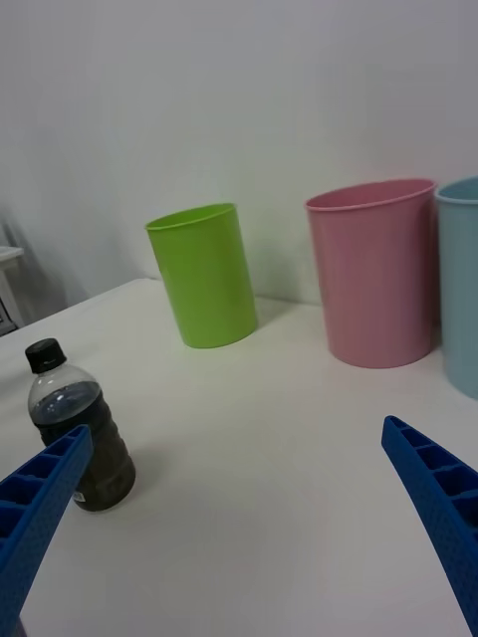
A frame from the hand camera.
What is the depth value of point <134, 432>?
Answer: 20.3 inches
Find the depth of point <30, 163>.
Answer: 58.5 inches
What distance is point <323, 439> from the camera at?
Answer: 17.1 inches
Less than 40 inches between the lens and point <381, 219>? (Y/N)
Answer: Y
